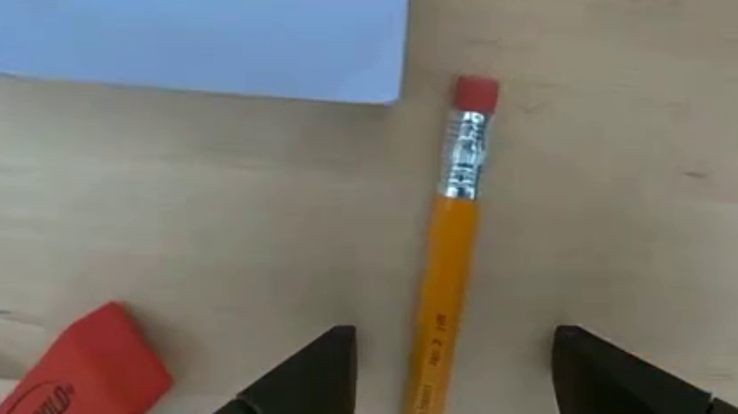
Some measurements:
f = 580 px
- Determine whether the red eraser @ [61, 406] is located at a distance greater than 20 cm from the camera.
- No.
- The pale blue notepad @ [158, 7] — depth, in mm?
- 95 mm.
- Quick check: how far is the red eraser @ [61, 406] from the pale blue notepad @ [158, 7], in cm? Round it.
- 8 cm.
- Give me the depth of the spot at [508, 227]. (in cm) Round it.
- 10 cm.
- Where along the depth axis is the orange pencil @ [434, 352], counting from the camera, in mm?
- 106 mm.
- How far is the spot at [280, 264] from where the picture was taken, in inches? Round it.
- 4 in.
